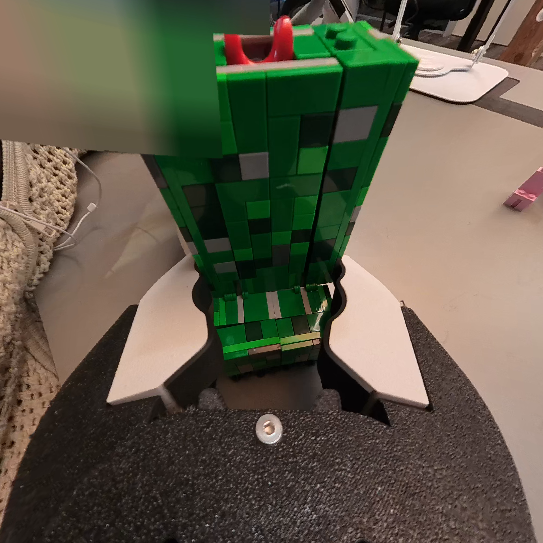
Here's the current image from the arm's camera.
Which one is farther, camera-wise: pixel column 448, row 106 or pixel column 505, row 37?
pixel column 505, row 37
Is the separation between pixel column 521, row 28 and the camera under 90 centimeters? (Y/N)
N
Work out how far pixel column 486, row 77 is from the camera's viewpoint. I need it in centimetres. Roughly is fine.
37
Find the depth of pixel column 225, row 295. I need it in centimetres. Roughly is fine.
13
